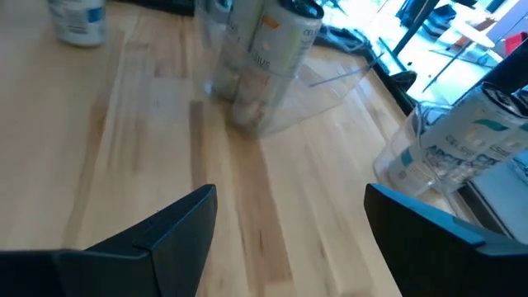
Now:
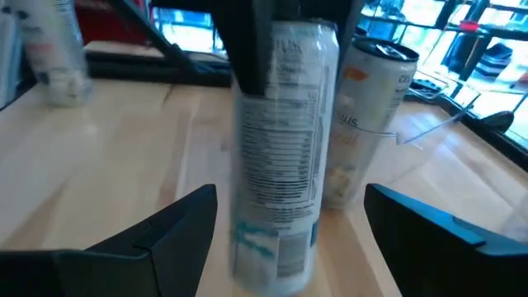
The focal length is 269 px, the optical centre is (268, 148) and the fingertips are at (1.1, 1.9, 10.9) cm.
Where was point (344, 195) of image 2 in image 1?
[258, 126]
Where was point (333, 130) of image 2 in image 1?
[251, 69]
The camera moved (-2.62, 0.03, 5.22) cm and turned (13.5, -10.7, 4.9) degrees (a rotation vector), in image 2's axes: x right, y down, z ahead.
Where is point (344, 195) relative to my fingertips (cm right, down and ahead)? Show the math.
In image 1: (258, 126)
Lens distortion: small
With the camera's turn undone = (258, 126) rotated by (-13.5, 10.7, -4.9) degrees = (310, 189)
Parallax in x = 310 - 344 = -34 px
Pixels from centre = 310 - 268 = 42 px
Depth = (focal length * move right - pixels from centre * move ahead) / parallax = (269 * (-2.62) - 42 * 5.22) / (-34) = (-704.78 - 219.24) / (-34) = -924.02 / (-34) = 27.2 cm
Right of the camera = (x - centre x) * depth / focal length = (344 - 268) * 27.2 / 269 = 7.7 cm
Down from the camera = (y - centre y) * depth / focal length = (195 - 148) * 27.2 / 269 = 4.8 cm
Offset = (right, down, depth) - fingertips = (7.7, 4.8, 27.2) - (1.1, 1.9, 10.9) = (6.6, 2.9, 16.3) cm
Between the fingers? no
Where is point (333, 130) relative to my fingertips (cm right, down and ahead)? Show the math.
In image 1: (251, 69)
Lens distortion: small
With the camera's turn undone = (251, 69) rotated by (-13.5, 10.7, -4.9) degrees = (297, 134)
Parallax in x = 297 - 333 = -36 px
Pixels from centre = 297 - 268 = 29 px
Depth = (focal length * move right - pixels from centre * move ahead) / parallax = (269 * (-2.62) - 29 * 5.22) / (-36) = (-704.78 - 151.38) / (-36) = -856.16 / (-36) = 23.8 cm
Right of the camera = (x - centre x) * depth / focal length = (333 - 268) * 23.8 / 269 = 5.8 cm
Down from the camera = (y - centre y) * depth / focal length = (130 - 148) * 23.8 / 269 = -1.6 cm
Offset = (right, down, depth) - fingertips = (5.8, -1.6, 23.8) - (1.1, 1.9, 10.9) = (4.7, -3.5, 12.9) cm
Between the fingers? no
